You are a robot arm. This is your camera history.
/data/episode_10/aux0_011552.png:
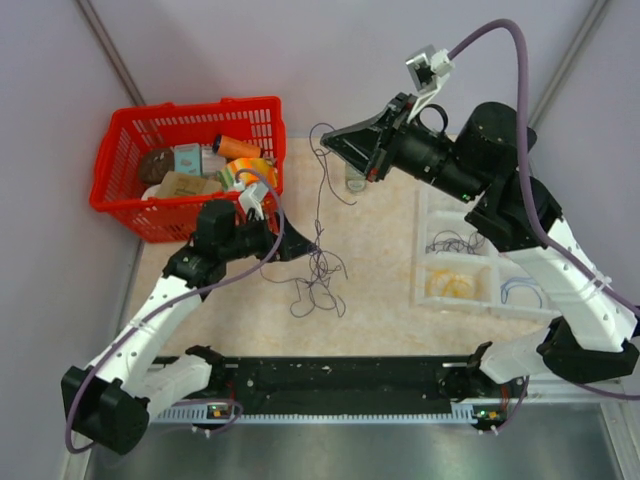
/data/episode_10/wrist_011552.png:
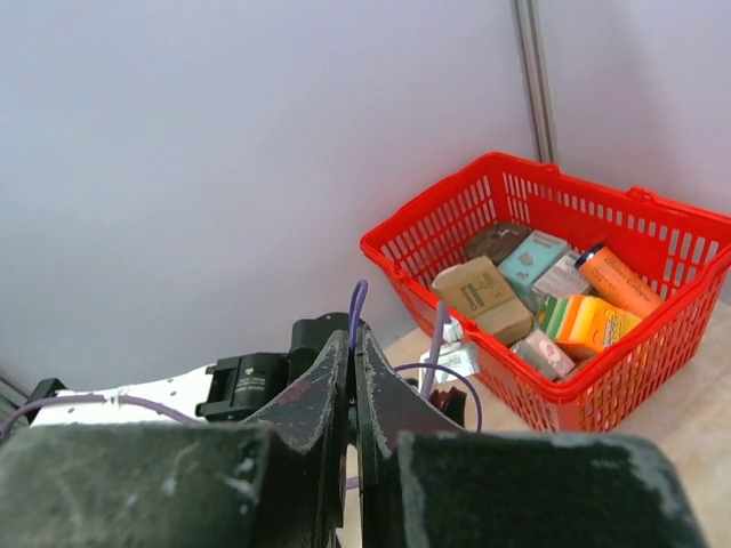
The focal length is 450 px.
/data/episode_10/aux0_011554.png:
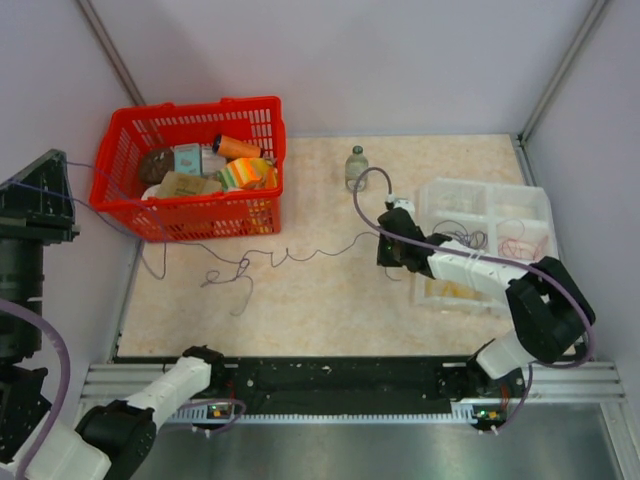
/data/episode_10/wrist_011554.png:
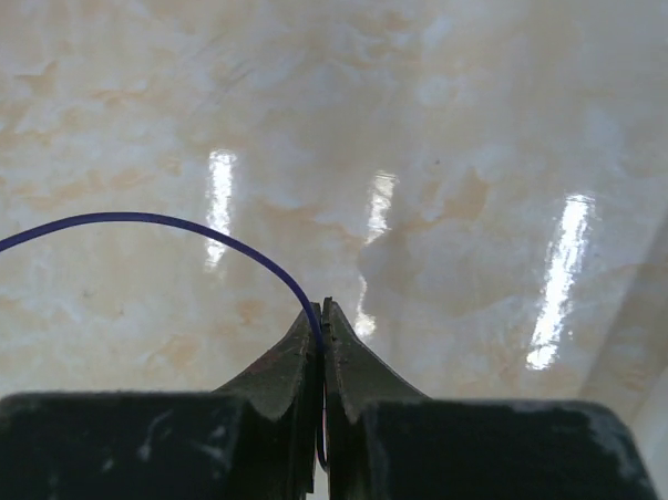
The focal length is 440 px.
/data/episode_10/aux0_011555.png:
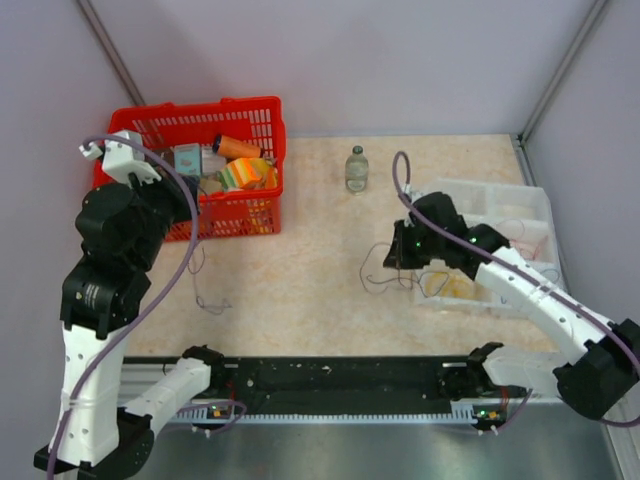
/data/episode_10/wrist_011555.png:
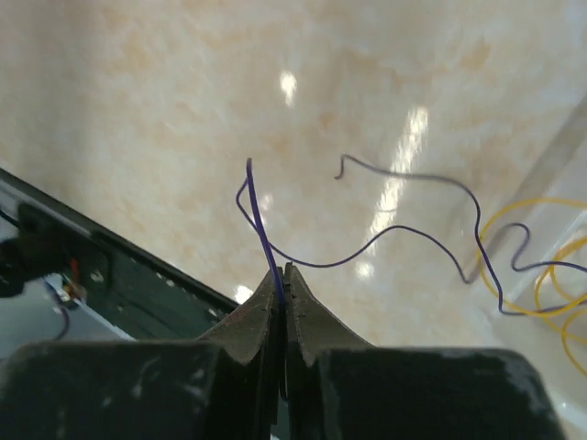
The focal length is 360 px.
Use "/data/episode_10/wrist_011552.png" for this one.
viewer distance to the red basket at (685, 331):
0.566m
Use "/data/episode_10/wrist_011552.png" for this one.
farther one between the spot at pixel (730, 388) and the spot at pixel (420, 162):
the spot at pixel (420, 162)
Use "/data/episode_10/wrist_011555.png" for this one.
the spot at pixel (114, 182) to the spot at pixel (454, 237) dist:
0.378m
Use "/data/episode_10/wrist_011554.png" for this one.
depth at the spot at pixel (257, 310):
0.207m
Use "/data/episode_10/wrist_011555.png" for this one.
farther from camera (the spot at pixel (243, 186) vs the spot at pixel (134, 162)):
the spot at pixel (134, 162)
